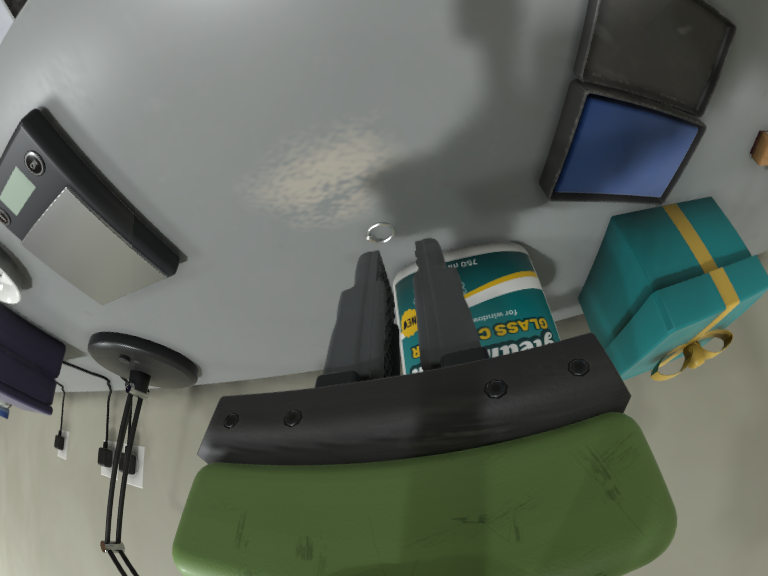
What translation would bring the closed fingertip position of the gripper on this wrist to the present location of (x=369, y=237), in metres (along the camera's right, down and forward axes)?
(-0.018, -0.023, 0.046)

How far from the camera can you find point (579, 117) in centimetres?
11.9

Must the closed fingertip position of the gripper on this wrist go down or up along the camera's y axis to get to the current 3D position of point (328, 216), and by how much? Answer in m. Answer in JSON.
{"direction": "up", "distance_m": 0.034}

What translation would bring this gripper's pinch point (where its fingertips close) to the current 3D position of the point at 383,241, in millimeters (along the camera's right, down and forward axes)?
(-10, -22, 53)

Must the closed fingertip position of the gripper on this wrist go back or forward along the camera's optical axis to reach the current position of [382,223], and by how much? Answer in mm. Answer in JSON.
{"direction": "forward", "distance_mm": 40}

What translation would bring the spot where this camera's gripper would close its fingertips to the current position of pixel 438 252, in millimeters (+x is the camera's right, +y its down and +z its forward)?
(13, -6, -23)

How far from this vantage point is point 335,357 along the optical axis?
0.093 metres

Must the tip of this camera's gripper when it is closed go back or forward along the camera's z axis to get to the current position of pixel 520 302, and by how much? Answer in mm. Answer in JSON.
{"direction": "forward", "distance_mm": 32}

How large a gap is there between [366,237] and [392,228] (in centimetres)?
1.7

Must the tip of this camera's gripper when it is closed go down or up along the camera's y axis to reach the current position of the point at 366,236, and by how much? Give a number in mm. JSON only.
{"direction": "up", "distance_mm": 24}

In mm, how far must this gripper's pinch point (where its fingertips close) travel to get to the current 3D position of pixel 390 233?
57

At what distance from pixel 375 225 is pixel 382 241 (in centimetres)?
1.6

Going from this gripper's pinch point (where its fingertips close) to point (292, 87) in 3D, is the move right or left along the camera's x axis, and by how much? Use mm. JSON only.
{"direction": "left", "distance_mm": 49}

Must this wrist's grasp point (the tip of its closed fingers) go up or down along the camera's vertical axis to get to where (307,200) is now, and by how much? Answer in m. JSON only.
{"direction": "up", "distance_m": 0.041}

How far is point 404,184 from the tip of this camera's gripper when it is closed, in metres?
0.052

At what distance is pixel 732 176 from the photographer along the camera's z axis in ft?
0.503

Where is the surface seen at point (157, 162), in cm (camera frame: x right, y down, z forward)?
(-12.2, -6.7, 13.4)

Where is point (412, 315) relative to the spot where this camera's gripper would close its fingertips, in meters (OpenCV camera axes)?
(0.009, 0.026, 0.053)

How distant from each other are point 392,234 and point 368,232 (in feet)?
0.052

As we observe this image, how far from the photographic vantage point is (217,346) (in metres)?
0.326
